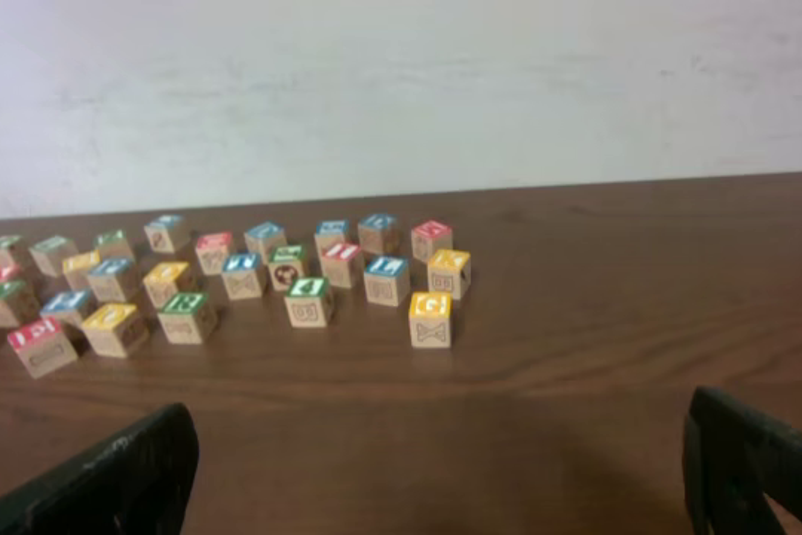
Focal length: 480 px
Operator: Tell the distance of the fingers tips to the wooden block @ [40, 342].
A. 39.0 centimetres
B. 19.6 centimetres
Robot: A
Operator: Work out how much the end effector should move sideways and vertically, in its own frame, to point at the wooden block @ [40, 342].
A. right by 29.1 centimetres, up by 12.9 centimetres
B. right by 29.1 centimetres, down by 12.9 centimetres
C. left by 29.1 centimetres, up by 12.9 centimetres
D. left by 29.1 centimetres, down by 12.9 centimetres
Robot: D
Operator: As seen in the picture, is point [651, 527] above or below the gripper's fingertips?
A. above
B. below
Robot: B
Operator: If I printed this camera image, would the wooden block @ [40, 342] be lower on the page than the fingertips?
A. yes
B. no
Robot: B
